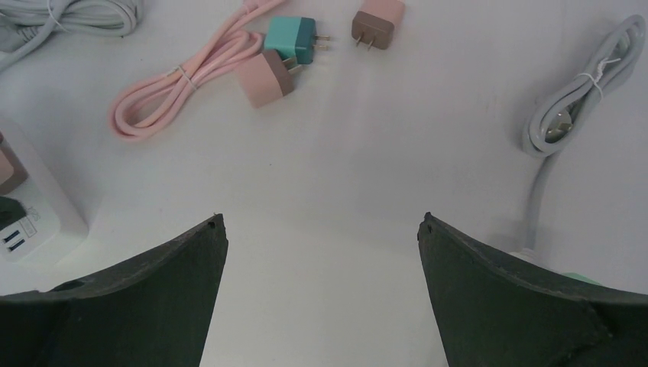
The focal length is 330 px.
What forward distance along the tool axis separates the fingertips from the pink plug seen at (265, 78)?
A. 188 mm
B. 109 mm
A

Are the gripper fingertips closer than 500 mm to the brown plug seen at (377, 20)?
A. No
B. Yes
B

Robot self-check: advance 500 mm in gripper direction; still short of the teal plug seen at (294, 39)?
A. Yes
B. No
B

Is the gripper more to the left than the teal plug seen at (294, 39) is?
A. No
B. Yes
A

